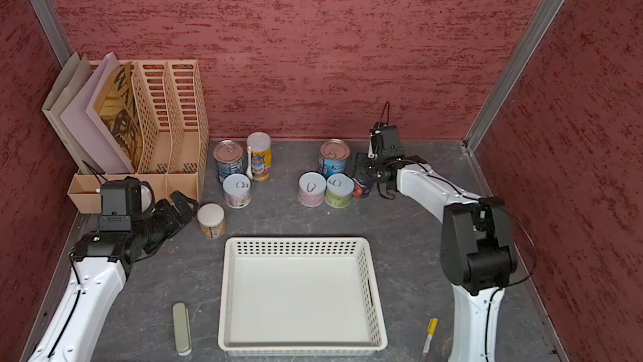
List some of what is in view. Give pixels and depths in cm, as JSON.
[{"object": "tall yellow blue can", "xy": [259, 147], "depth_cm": 103.1}, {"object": "small green can", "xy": [339, 186], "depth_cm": 104.5}, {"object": "yellow can white lid", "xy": [211, 217], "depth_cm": 96.4}, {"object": "beige desk file organizer", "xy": [173, 94], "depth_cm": 111.9}, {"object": "yellow patterned book", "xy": [122, 129], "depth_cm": 101.2}, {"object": "olive pencil case", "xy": [181, 319], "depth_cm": 84.0}]
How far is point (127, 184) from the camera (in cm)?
62.6
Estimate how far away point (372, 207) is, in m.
1.09
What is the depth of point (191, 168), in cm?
115.5
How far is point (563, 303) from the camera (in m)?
0.88
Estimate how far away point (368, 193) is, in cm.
107.4
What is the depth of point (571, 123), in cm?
86.6
